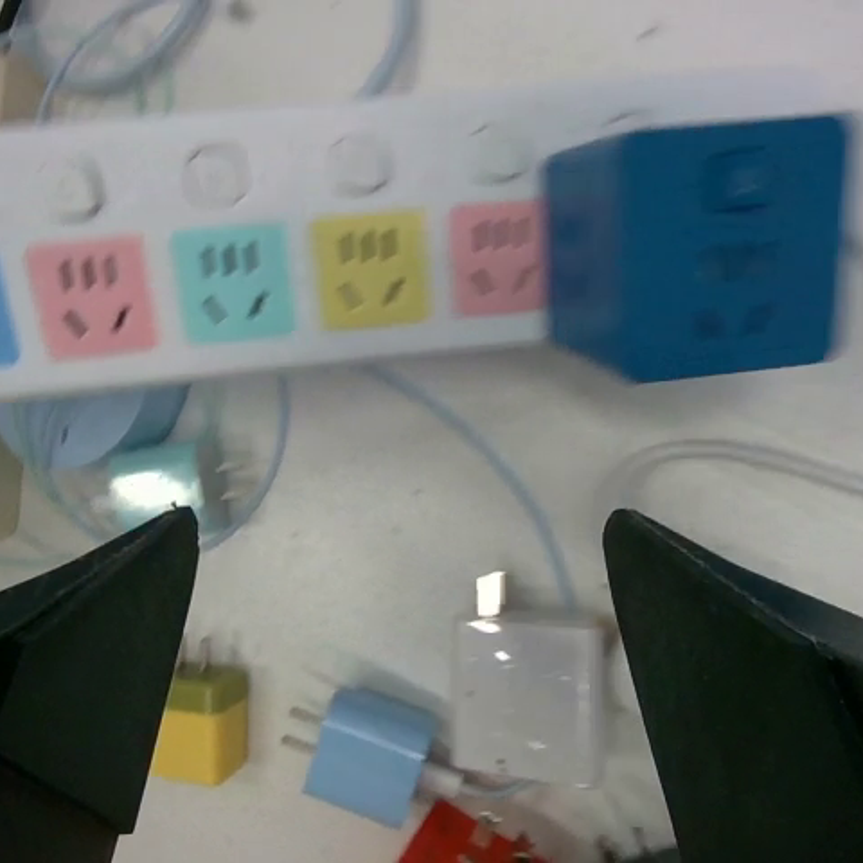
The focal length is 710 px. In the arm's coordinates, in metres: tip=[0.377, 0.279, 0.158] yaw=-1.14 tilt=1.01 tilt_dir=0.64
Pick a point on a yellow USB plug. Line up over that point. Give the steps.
Yellow USB plug: at (202, 745)
Spot straight below the gripper: (518, 522)
Gap right in the image ≈ -0.131 m
Gap up in the image ≈ -0.093 m
Image right, in the arm's axes = (cos(yaw), sin(yaw)) = (cos(-1.14), sin(-1.14)) = (0.418, -0.909)
Image up, in the arm's axes = (-sin(yaw), cos(yaw)) = (0.909, 0.418)
Move = gap right × image right + gap up × image up = -0.131 × (0.418, -0.909) + (-0.093) × (0.909, 0.418) = (-0.139, 0.080) m
New position = tip + move = (0.377, 0.279) + (-0.139, 0.080) = (0.238, 0.359) m
Length of the move = √((-0.139)² + 0.080²) = 0.160 m
Lined up before moving (within 0.02 m)? 0.160 ≥ 0.02, so no
